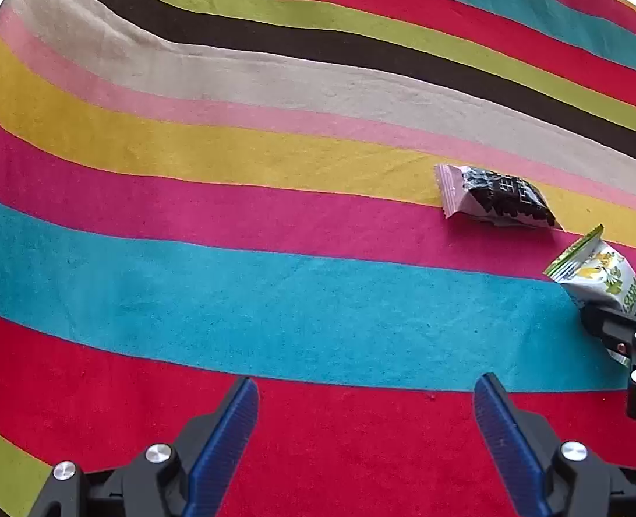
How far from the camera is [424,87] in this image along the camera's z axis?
257mm

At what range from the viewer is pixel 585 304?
14.7cm

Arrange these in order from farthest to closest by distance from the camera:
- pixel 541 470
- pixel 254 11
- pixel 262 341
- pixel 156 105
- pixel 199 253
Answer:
pixel 254 11
pixel 156 105
pixel 199 253
pixel 262 341
pixel 541 470

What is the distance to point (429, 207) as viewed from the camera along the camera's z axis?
202 mm

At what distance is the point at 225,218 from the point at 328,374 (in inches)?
4.07

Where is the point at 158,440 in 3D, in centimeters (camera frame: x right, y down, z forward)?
(-7.3, 7.7, 13.2)

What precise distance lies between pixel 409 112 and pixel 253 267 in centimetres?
16.1

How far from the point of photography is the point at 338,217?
7.77 inches

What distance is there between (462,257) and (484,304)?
0.098ft

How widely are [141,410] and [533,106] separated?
1.204ft

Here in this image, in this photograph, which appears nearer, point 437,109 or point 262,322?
point 262,322

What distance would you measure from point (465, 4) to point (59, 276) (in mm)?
439

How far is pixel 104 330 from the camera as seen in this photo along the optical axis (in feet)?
0.529

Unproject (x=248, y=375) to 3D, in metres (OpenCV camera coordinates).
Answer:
(-0.032, 0.050, 0.150)

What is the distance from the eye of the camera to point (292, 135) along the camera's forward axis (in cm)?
22.8

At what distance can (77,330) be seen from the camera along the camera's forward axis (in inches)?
6.33

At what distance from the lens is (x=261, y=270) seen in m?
0.180

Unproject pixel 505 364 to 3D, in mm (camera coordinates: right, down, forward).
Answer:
(88, 49, 147)

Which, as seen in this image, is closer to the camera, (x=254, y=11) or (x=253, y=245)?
(x=253, y=245)

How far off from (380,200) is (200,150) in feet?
0.394

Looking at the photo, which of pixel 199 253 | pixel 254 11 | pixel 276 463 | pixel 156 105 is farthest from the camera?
pixel 254 11

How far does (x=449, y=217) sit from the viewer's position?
199mm
